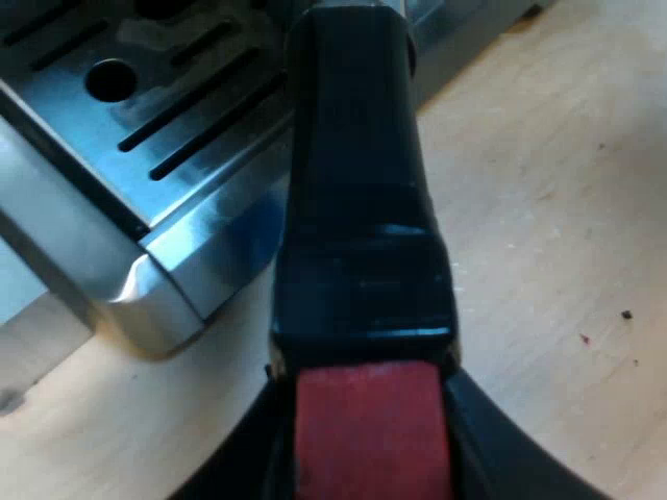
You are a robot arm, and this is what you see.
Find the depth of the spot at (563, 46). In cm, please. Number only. 33.2
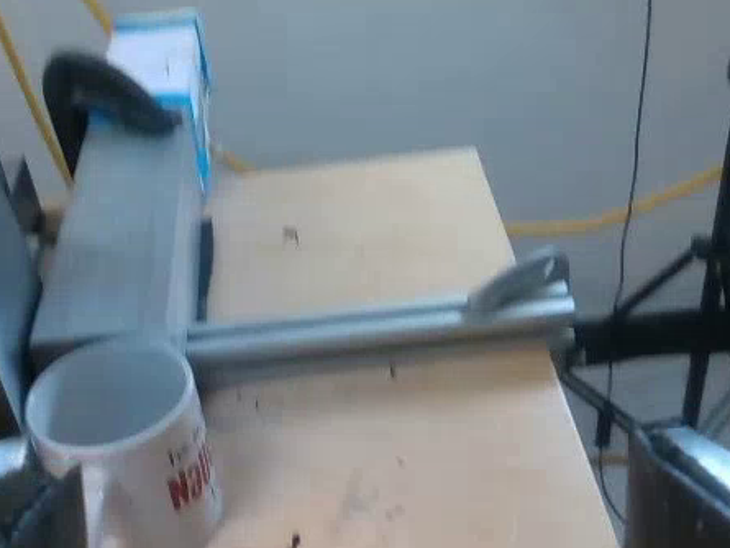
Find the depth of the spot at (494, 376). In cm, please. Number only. 60.5
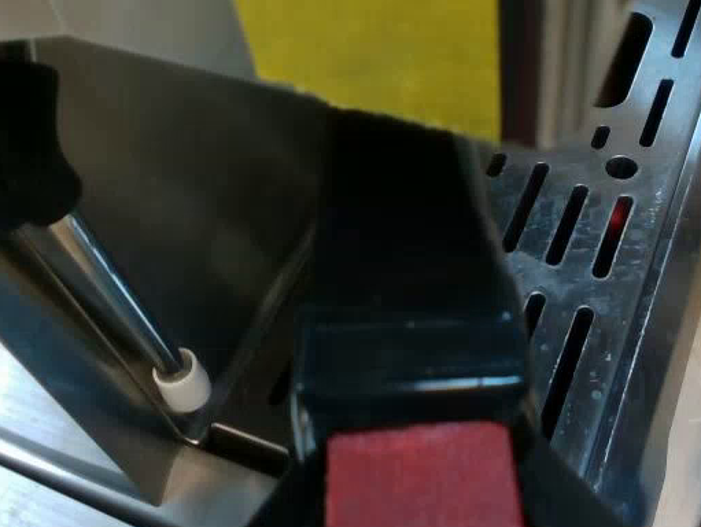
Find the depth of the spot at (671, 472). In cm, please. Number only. 28.3
